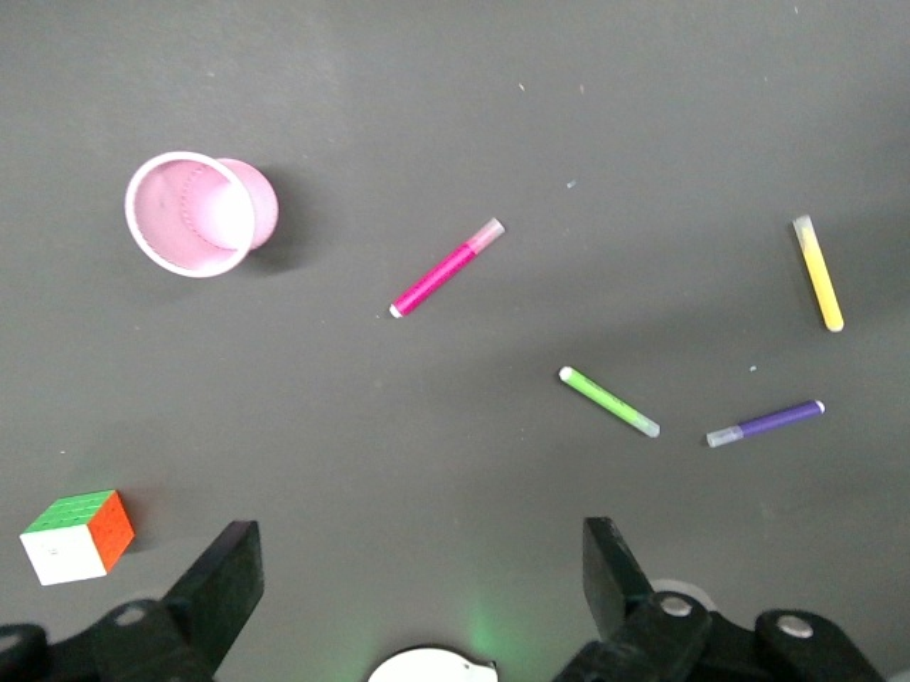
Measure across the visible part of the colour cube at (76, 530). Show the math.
Physical span: about 8.3 cm
Edges: (70, 498), (86, 579)
Span in the image = sqrt((86 - 70)^2 + (579 - 498)^2) = 83 px
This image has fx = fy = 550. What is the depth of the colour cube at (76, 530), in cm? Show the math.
Depth = focal length * physical span / span in the image = 550 * 8.3 / 83 = 55.0 cm
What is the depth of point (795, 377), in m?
0.604
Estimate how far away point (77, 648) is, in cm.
10.4
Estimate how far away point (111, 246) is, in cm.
49.2
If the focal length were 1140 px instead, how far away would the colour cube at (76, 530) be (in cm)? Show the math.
Depth = focal length * physical span / span in the image = 1140 * 8.3 / 83 = 114.0 cm
